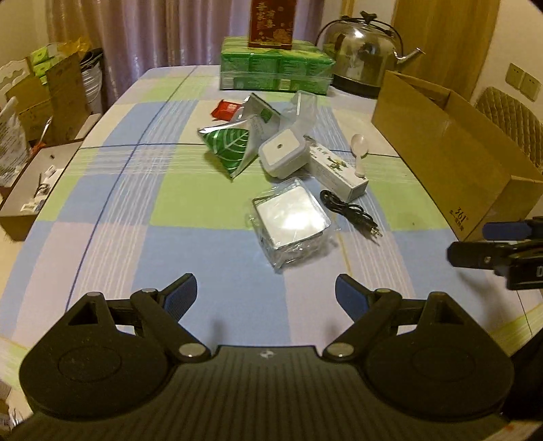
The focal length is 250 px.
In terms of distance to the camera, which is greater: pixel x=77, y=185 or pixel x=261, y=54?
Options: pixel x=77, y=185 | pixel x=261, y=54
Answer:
pixel x=261, y=54
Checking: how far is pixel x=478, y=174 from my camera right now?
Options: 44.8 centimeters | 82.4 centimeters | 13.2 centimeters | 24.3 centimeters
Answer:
24.3 centimeters
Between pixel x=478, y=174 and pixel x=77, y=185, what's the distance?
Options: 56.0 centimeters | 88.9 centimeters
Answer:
56.0 centimeters
